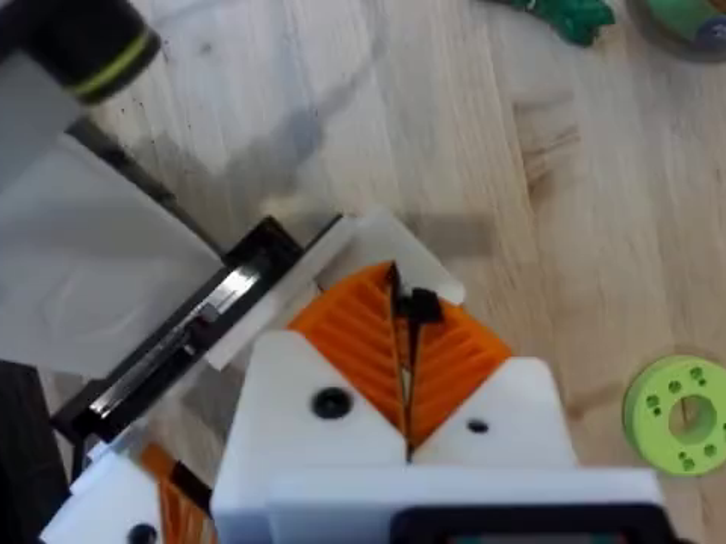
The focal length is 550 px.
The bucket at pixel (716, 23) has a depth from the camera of 0.325m.
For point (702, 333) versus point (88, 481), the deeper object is point (702, 333).
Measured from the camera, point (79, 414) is 0.205m away.
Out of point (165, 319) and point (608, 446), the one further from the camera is point (608, 446).
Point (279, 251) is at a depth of 0.200m.
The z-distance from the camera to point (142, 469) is 0.214m.
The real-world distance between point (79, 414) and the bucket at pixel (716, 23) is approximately 0.397m.
